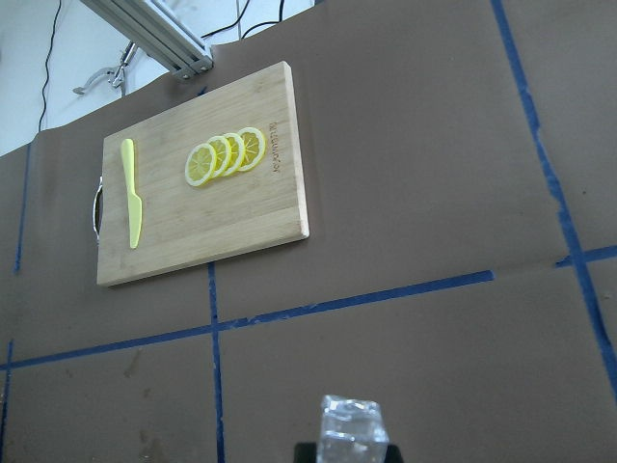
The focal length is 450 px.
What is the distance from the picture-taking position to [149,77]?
0.877 meters

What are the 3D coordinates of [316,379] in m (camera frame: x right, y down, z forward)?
(0.007, 0.158, 0.471)

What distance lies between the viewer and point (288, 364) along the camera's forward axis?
0.489 meters

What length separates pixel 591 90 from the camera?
1.387 feet

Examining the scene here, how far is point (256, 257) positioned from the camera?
543 mm

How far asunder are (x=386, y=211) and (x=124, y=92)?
671 millimetres

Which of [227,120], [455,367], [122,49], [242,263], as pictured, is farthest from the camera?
[122,49]

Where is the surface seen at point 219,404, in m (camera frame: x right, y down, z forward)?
(-0.104, 0.202, 0.515)

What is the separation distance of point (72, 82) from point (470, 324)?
3.254 ft

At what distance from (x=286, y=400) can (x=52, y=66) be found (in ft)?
3.294

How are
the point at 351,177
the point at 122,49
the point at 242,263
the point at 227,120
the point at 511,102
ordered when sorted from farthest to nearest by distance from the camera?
1. the point at 122,49
2. the point at 227,120
3. the point at 242,263
4. the point at 351,177
5. the point at 511,102

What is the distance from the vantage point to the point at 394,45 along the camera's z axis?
0.532 metres

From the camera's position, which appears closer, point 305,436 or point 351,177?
point 305,436

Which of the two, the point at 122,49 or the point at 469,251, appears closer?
the point at 469,251

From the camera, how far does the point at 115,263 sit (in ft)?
2.050

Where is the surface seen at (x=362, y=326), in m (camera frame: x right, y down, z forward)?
(0.055, 0.100, 0.463)

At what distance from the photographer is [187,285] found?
57.9 cm

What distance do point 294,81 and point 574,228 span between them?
1.217 feet

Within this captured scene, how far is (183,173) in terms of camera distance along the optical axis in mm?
609

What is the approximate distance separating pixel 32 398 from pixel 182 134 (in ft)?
1.475

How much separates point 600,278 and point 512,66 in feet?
0.754

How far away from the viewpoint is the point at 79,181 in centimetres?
73.3

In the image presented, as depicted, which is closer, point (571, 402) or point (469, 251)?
point (571, 402)
